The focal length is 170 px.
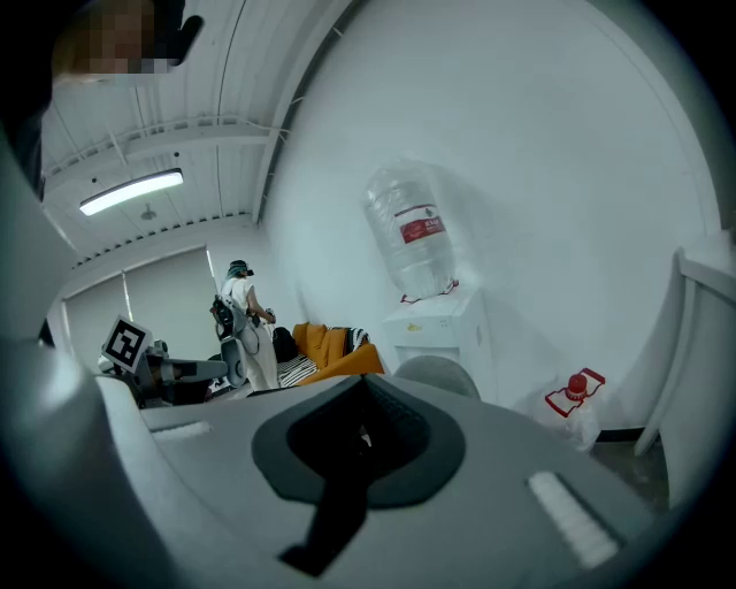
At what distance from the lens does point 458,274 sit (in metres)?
0.703

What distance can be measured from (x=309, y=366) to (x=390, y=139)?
1944 mm

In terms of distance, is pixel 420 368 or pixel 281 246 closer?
pixel 420 368

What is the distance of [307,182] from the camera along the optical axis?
55.32 inches

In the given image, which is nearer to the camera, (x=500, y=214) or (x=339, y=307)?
(x=500, y=214)

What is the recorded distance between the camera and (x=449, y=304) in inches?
21.06

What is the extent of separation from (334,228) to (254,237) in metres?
2.717

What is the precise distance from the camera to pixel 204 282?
8.502 ft

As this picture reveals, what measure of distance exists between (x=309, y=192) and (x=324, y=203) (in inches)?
11.24

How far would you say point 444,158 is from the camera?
58.2cm

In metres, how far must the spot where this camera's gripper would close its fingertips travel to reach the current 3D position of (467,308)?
0.509

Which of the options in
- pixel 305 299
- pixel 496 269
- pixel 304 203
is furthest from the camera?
pixel 305 299

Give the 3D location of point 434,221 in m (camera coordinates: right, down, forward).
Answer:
(0.238, -0.239, 0.554)

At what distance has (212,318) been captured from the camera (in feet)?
8.575

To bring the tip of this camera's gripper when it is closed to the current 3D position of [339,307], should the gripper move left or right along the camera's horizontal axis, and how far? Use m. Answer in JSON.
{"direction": "left", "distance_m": 0.227}

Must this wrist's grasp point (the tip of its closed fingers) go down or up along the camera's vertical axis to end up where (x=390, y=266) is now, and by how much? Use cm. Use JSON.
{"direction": "up", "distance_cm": 14.8}

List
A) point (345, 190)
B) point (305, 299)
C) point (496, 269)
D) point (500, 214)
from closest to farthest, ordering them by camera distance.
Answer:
point (500, 214)
point (496, 269)
point (345, 190)
point (305, 299)

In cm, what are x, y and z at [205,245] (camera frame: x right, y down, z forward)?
(-306.7, -86.6, 258.7)

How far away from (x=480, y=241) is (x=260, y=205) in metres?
3.411

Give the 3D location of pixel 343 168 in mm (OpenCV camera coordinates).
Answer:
(-146, -821, 1024)

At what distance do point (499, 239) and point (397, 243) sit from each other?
1.296ft

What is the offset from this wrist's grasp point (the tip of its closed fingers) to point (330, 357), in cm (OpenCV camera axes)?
(-29.1, 52.3, 132.8)

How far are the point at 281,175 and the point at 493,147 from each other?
2.253 meters

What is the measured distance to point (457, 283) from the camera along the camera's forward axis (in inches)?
23.23

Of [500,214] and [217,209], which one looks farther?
[217,209]

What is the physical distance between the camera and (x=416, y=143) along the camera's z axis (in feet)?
2.082

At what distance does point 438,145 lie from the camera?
22.63 inches
